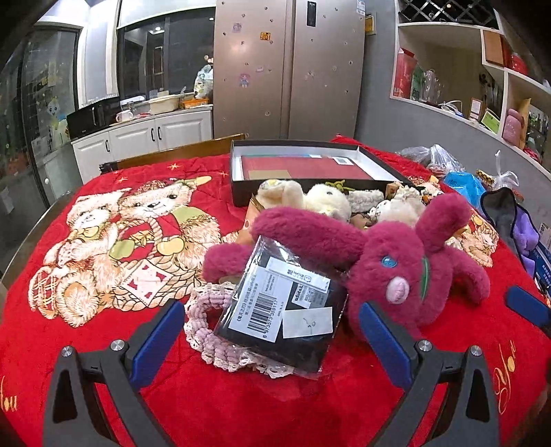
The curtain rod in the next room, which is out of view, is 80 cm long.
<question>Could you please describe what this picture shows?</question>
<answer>Black gripper fingers reach over a table with a red bear-print cloth, holding plush toys, a black packet with white labels and a black-edged box, in a room with cabinets and a large metallic fridge.</answer>
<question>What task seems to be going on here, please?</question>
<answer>The gripper seems to be reaching for items on the table, perhaps to pick one up.</answer>
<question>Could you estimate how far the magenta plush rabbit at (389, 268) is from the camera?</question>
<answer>11.5 cm from the camera.</answer>
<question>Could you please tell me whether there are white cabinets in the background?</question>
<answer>Yes, there are white cabinets in the background.</answer>
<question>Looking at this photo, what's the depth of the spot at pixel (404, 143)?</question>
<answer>It's about 88.2 cm away.</answer>
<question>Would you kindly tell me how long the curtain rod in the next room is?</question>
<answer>80 cm</answer>
